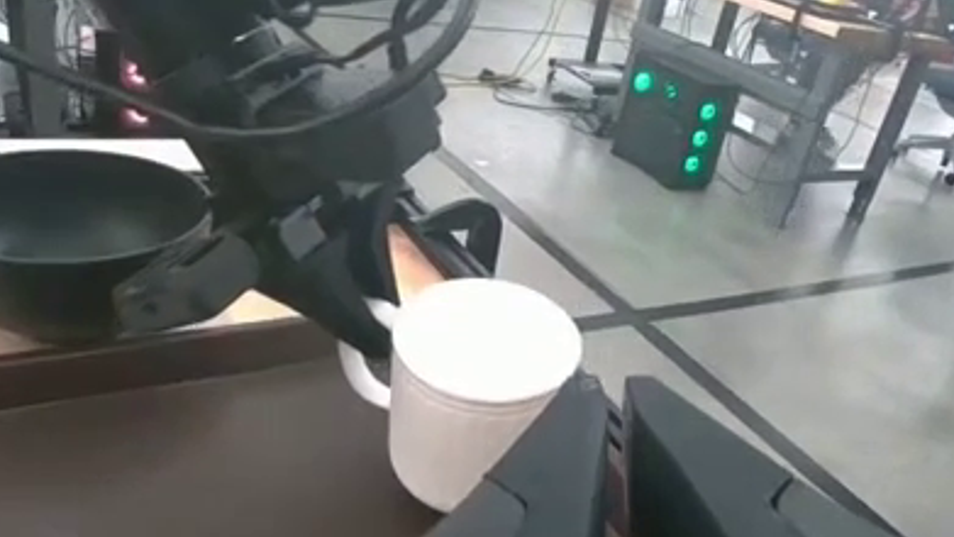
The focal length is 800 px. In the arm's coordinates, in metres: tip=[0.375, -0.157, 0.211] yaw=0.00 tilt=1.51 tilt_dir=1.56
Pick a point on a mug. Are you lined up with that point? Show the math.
Mug: at (474, 403)
Where the gripper would land if it went straight down: below the picture
Offset right in the picture ≈ -0.017 m
Offset up in the picture ≈ 0.200 m
Picture right, in the arm's axes = (cos(yaw), sin(yaw)) = (cos(0.00), sin(0.00)) = (1.000, 0.000)
Picture up, in the arm's axes = (-sin(yaw), cos(yaw)) = (0.000, 1.000)
Move = offset right * picture right + offset up * picture up = -0.017 * (1.000, 0.000) + 0.200 * (0.000, 1.000) = (-0.017, 0.200) m
Goal = tip + move = (0.375, -0.157) + (-0.017, 0.200) = (0.358, 0.043) m
Distance to move = sqrt((-0.017)^2 + 0.200^2) = 0.201 m
Lined up (within 0.02 m)? 0.201 >= 0.02, so no
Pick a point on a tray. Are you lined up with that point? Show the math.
Tray: at (57, 501)
Where the gripper would land if it went straight down: below the picture
Offset right in the picture ≈ -0.189 m
Offset up in the picture ≈ 0.184 m
Picture right, in the arm's axes = (cos(yaw), sin(yaw)) = (cos(0.00), sin(0.00)) = (1.000, 0.000)
Picture up, in the arm's axes = (-sin(yaw), cos(yaw)) = (0.000, 1.000)
Move = offset right * picture right + offset up * picture up = -0.189 * (1.000, 0.000) + 0.184 * (0.000, 1.000) = (-0.189, 0.184) m
Goal = tip + move = (0.375, -0.157) + (-0.189, 0.184) = (0.186, 0.027) m
Distance to move = sqrt((-0.189)^2 + 0.184^2) = 0.264 m
Lined up (within 0.02 m)? 0.264 >= 0.02, so no
